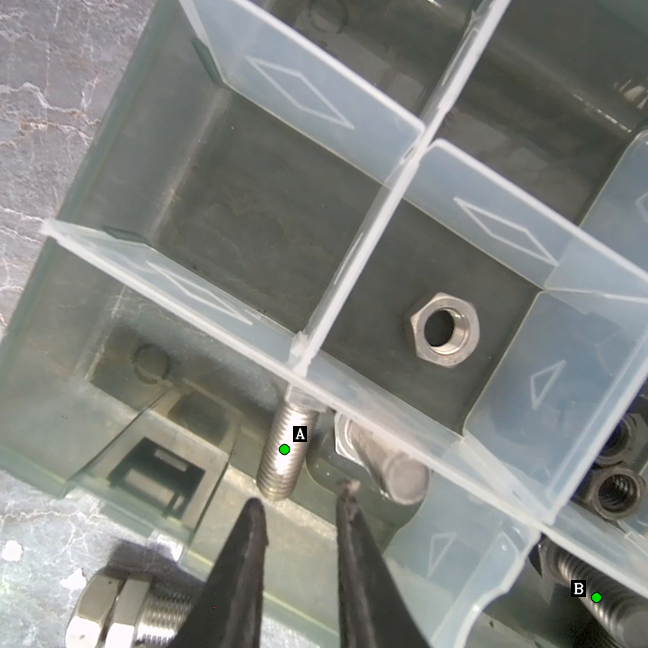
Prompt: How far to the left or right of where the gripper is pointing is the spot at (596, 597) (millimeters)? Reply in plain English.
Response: 101 mm right, approximately.

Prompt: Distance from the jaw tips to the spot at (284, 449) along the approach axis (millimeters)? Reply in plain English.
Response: Looks like 35 mm.

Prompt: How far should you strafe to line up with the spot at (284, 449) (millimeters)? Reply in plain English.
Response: From here, 4 mm left.

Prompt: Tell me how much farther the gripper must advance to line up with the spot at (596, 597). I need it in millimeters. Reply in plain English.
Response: 7 mm.

